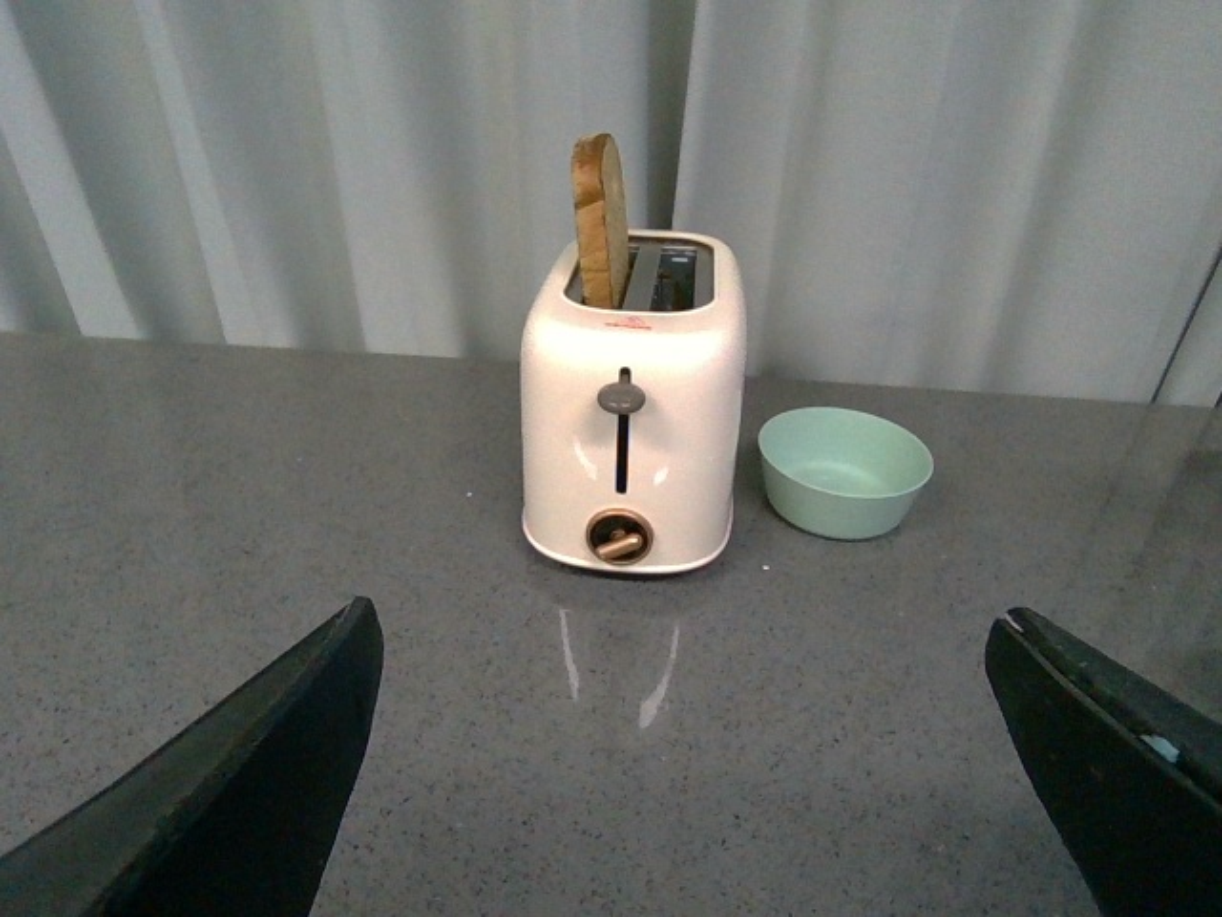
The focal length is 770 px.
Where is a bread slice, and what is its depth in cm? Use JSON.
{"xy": [600, 209], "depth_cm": 42.6}
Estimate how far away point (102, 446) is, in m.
0.609
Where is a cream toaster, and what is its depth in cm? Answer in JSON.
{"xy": [631, 386], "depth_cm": 38.2}
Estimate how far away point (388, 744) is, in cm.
36.8
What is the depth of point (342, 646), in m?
0.088
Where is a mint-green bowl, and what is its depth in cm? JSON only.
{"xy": [846, 472], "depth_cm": 58.8}
